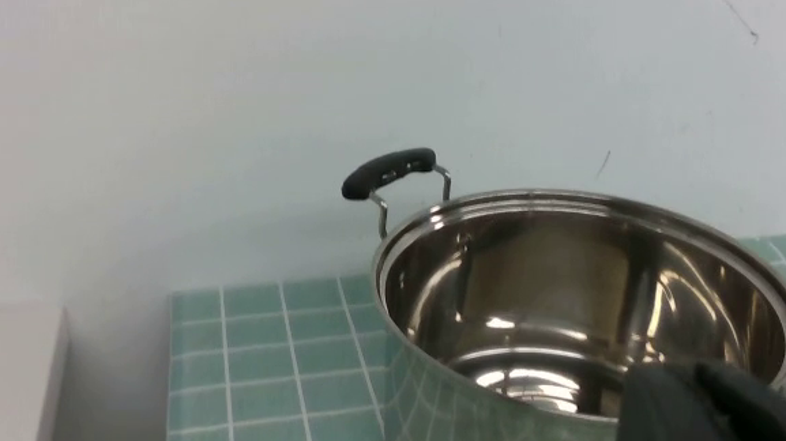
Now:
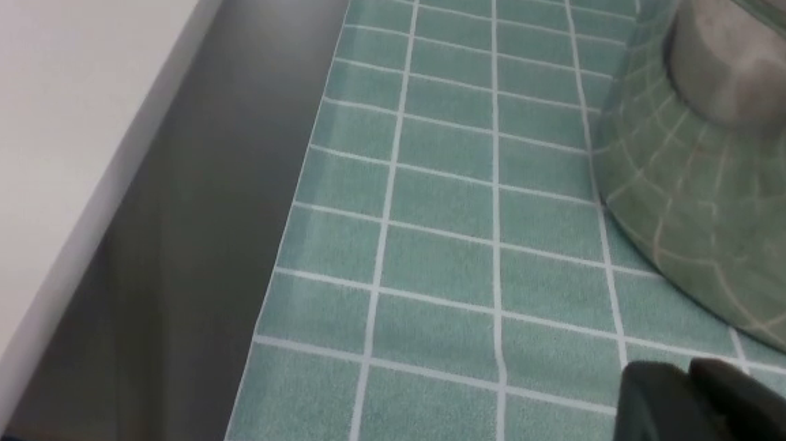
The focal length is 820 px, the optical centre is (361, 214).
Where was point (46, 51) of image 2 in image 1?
out of view
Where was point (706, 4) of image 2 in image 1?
[415, 365]
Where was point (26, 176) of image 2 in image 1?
out of view
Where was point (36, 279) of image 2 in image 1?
out of view
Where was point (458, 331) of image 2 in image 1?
out of view
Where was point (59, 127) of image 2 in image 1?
out of view
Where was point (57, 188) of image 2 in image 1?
out of view
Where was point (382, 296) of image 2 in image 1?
out of view
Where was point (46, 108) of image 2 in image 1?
out of view
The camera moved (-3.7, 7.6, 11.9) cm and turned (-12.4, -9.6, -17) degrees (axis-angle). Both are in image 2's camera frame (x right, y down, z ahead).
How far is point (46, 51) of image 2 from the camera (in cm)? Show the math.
In image 1: out of view, so can't triangulate
Estimated depth ~ 40.7 cm
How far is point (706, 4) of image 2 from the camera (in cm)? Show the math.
In image 1: (415, 365)
Lens distortion: small
Without the rotation = (415, 365) rotated by (12.4, 9.6, 17) degrees = (531, 219)
Shift in y = 219 - 4 = 215 px
Pixels from centre = 219 - 214 = 5 px
Depth = (focal length * move down - pixels from centre * move ahead) / shift = (820 * 7.6 - 5 * 11.9) / 215 = (6232 - 59.5) / 215 = 6172.5 / 215 = 28.7 cm
